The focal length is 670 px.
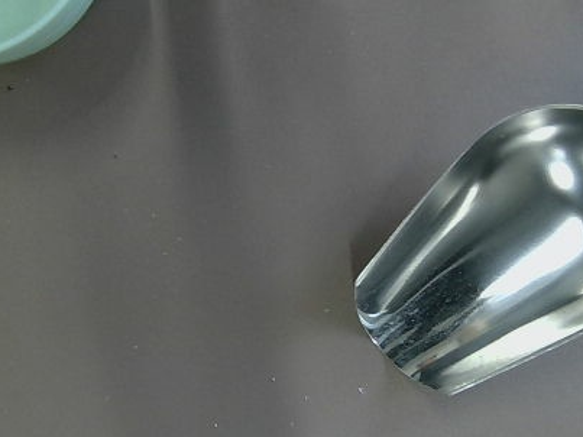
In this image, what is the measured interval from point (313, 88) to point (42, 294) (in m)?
0.172

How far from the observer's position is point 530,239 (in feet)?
0.971

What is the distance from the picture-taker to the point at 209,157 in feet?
1.113

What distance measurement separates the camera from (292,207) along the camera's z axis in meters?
0.334

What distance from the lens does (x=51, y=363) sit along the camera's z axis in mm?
342

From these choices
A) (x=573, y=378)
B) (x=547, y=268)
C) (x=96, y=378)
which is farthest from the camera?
(x=96, y=378)

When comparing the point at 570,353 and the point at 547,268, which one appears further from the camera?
the point at 570,353

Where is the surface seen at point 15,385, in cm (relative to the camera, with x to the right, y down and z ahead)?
(-14.2, 8.6, 34.4)

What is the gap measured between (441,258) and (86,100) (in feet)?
0.636

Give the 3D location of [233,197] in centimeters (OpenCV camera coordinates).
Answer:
(-2.9, -1.0, 33.7)

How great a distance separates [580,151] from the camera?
0.290 metres

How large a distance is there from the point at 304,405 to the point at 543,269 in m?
0.132

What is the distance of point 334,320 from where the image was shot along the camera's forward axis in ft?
1.081

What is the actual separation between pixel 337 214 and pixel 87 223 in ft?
0.417

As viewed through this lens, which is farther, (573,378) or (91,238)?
(91,238)

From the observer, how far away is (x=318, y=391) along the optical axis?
1.078ft

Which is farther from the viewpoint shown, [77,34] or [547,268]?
[77,34]

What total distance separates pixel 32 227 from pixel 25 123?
0.174 ft

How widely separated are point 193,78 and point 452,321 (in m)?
0.174

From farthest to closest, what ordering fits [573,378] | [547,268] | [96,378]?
[96,378], [573,378], [547,268]

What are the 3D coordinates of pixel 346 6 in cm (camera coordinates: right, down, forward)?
(2.7, -10.4, 33.6)

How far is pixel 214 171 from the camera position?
33.9 centimetres

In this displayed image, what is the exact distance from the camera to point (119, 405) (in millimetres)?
338
